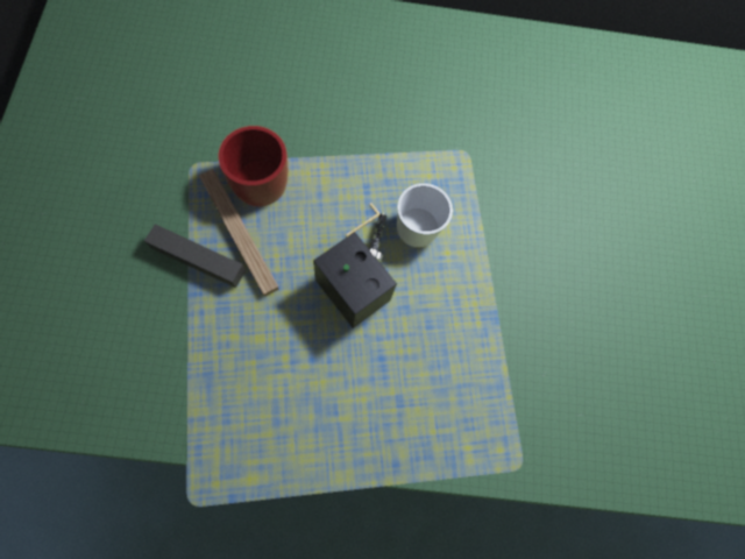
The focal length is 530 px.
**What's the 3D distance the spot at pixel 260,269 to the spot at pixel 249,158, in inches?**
5.6 in

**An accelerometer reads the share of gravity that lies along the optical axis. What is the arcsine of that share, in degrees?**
72°

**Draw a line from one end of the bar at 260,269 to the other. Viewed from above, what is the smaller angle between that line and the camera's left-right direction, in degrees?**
60°

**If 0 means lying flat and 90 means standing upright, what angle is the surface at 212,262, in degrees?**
0°

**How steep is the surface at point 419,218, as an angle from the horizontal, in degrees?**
0°

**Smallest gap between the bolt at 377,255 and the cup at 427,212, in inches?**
0.5 in

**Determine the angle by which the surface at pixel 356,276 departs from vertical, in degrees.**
90°

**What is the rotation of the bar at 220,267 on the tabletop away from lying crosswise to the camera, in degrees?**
24°

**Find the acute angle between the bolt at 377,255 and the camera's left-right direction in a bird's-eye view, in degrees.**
75°

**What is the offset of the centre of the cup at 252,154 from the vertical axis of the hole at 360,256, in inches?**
6.5 in

